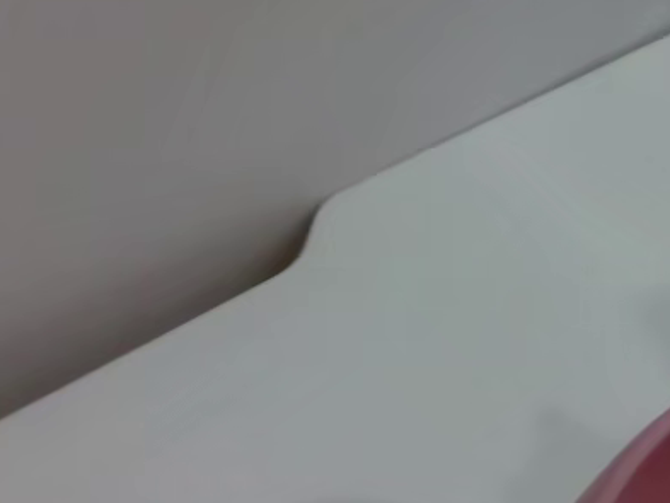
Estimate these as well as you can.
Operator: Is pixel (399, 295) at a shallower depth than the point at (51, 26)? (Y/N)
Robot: N.
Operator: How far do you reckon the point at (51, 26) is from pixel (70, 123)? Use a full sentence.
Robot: A string stretched from the point at (51, 26) to pixel (70, 123) would measure 0.038m.
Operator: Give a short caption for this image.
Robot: Close-up of a pale notched edge
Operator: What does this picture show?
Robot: It is a close-up of a smooth pale surface with a stepped edge against a plain grey area, with part of a curved reddish-pink object in the bottom right corner.
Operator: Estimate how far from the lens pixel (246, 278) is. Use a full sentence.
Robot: In camera coordinates, pixel (246, 278) has a depth of 0.453m.
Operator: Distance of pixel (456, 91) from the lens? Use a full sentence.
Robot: The z-distance from the camera to pixel (456, 91) is 0.488m.
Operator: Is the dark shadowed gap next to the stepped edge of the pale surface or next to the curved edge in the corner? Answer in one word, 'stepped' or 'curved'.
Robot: Stepped
